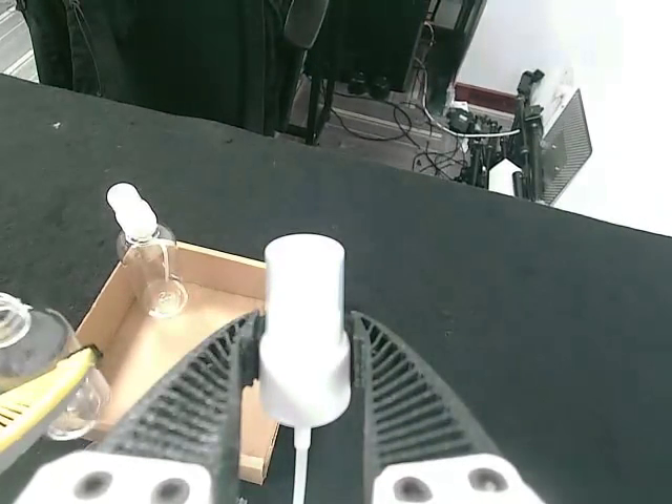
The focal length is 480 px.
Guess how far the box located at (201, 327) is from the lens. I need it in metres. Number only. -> 0.396
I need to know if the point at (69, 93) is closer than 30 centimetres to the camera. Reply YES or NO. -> NO
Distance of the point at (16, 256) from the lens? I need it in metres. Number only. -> 0.419
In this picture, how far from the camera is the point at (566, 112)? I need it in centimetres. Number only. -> 111.8
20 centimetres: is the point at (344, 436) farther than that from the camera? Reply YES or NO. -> YES
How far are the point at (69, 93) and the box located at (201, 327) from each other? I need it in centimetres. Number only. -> 33.7
